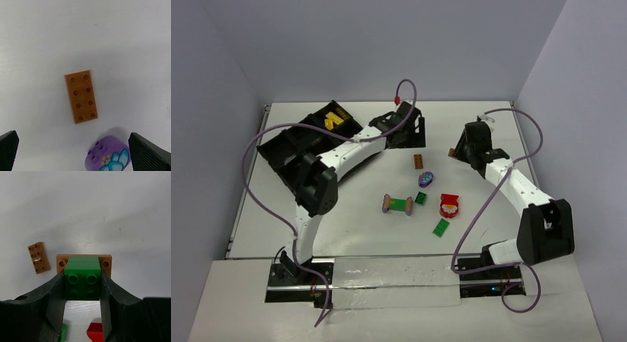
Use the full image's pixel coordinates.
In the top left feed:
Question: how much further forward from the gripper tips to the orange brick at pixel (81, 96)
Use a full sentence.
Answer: The remaining forward travel before the fingers are even with the orange brick at pixel (81, 96) is 9.9 centimetres.

